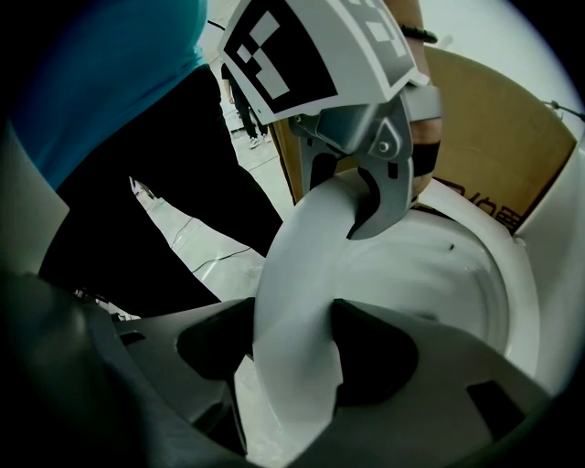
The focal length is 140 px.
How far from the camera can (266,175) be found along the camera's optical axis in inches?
53.34

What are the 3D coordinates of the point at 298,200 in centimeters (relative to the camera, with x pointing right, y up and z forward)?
(1.1, 9.8, 41.5)

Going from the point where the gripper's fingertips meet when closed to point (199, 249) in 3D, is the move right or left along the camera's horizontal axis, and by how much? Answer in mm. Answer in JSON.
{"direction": "left", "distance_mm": 697}

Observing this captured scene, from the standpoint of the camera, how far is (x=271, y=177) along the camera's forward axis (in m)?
1.31

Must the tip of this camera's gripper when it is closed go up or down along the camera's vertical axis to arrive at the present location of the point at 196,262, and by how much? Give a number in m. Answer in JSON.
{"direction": "down", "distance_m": 0.155}

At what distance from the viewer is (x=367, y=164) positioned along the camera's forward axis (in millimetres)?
78

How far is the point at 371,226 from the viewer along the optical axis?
109 mm

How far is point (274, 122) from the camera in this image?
24.2 centimetres

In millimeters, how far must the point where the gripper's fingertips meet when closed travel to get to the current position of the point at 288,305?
29

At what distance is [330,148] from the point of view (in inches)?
3.96

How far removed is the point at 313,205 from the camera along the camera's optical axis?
0.359 feet

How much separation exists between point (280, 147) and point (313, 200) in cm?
25.8

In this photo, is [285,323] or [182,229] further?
[182,229]

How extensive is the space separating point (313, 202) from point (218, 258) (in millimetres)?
900

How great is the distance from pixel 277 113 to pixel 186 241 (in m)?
1.31

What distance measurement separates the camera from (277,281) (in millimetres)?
84

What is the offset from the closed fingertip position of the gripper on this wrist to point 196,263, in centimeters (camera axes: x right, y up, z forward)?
(-66.2, -16.0, 71.2)

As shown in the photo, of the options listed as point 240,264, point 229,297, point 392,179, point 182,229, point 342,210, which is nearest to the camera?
point 392,179

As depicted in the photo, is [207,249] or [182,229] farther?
[182,229]

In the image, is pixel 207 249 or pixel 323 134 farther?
pixel 207 249

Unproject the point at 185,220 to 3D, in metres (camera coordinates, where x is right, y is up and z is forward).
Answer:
(-1.139, 0.123, 1.211)

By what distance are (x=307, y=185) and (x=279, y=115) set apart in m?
0.10

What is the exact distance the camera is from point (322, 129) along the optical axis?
0.06 metres

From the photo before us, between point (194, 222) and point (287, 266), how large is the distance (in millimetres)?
1427

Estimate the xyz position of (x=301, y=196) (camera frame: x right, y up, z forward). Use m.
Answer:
(0.019, 0.105, 0.397)

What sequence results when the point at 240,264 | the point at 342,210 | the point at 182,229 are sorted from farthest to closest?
the point at 182,229 > the point at 240,264 > the point at 342,210

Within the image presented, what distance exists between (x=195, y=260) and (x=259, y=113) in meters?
1.06
